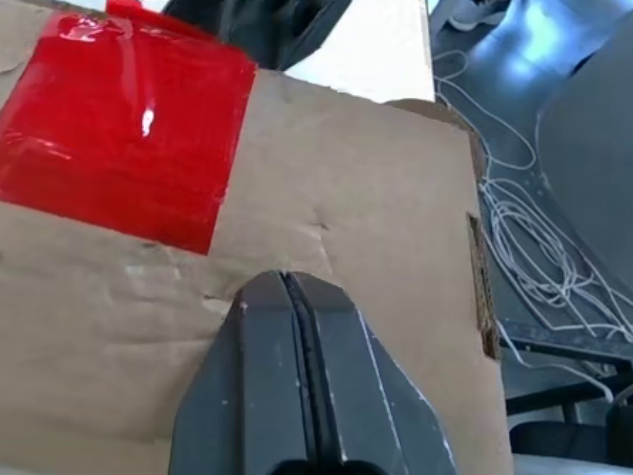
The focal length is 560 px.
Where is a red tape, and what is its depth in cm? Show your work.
Pixel: (114, 131)
Endpoints: (14, 90), (235, 147)
Size in the image = sqrt((235 - 14)^2 + (147 - 90)^2) = 228 px
Physical size: about 4.5 cm
Depth = focal length * physical size / size in the image = 560 * 4.5 / 228 = 11.1 cm
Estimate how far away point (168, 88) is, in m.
0.111
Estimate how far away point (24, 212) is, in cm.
10.5
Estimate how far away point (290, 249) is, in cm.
11.7
